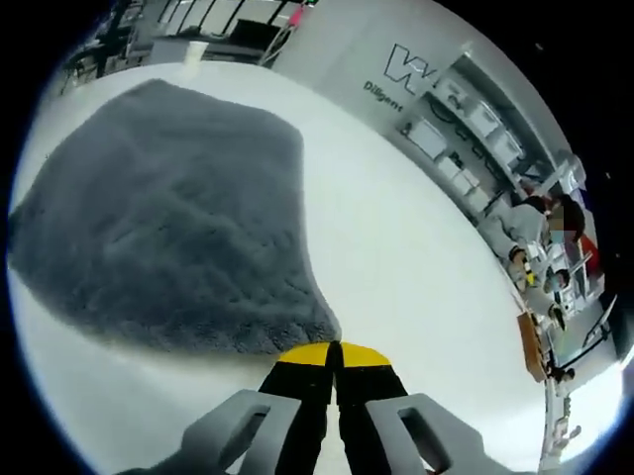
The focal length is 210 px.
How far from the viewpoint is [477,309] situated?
330 millimetres

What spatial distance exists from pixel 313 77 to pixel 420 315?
267.9cm

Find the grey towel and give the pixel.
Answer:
(164,223)

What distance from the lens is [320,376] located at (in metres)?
0.070

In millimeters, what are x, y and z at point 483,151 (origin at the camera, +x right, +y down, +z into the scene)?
(1828, -1121, 1780)

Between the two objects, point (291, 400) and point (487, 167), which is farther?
point (487, 167)

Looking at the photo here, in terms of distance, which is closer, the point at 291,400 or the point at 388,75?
the point at 291,400

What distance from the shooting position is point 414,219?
1.230 ft

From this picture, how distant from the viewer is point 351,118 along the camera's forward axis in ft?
2.211

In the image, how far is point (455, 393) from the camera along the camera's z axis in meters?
0.172

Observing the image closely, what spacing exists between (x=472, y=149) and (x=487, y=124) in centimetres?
74.0

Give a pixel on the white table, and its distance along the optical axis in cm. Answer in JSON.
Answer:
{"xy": [417, 267], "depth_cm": 27.6}

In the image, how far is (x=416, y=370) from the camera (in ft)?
0.548

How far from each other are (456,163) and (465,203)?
612 millimetres

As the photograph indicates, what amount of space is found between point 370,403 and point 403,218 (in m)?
0.327

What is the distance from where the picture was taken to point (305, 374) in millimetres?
72

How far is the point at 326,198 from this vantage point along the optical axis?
25.1 cm

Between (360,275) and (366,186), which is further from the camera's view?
(366,186)

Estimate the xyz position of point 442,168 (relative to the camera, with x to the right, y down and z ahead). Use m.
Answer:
(1.176, -0.811, 1.840)
